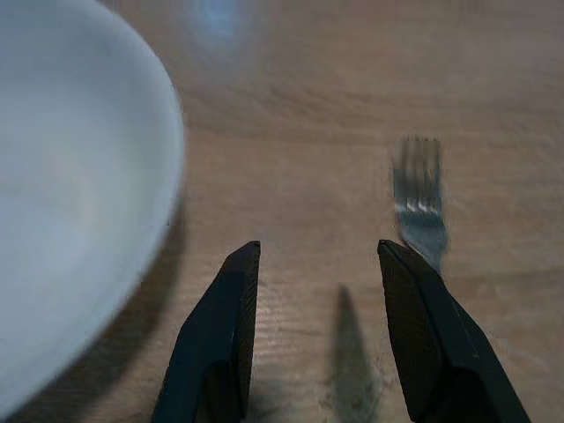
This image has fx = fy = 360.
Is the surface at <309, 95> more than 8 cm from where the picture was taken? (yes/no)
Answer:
Yes
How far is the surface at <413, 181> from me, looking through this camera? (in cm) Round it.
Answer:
16 cm
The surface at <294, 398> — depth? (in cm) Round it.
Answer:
11 cm
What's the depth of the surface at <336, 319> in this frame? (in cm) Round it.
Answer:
13 cm
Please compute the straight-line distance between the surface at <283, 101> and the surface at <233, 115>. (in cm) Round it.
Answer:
3 cm
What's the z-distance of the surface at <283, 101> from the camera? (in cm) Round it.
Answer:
18 cm
